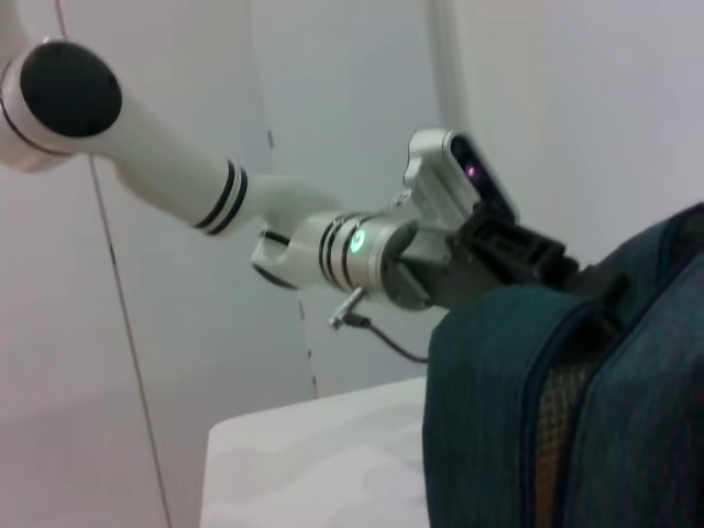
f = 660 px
Depth reading at point (168, 290)? Roughly is fine.
1.6 m
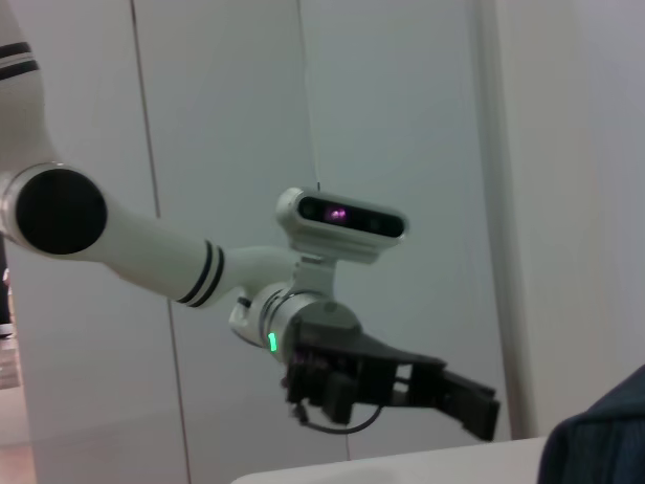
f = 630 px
Depth reading at point (244, 444)? Roughly is fine.
1.7 m
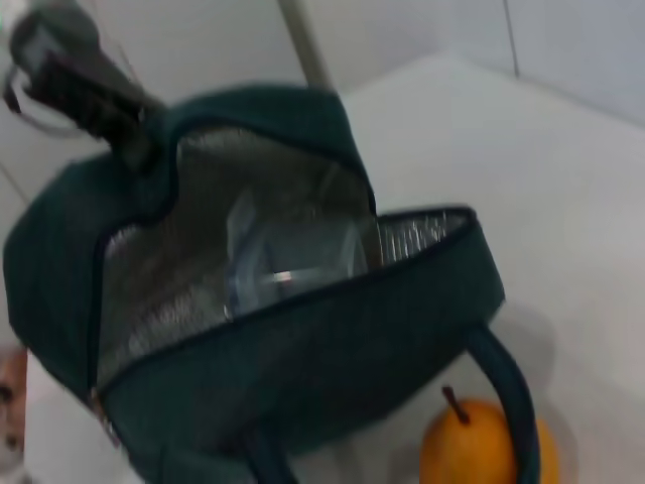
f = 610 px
Depth reading at point (585, 132)? Roughly is fine.
0.6 m
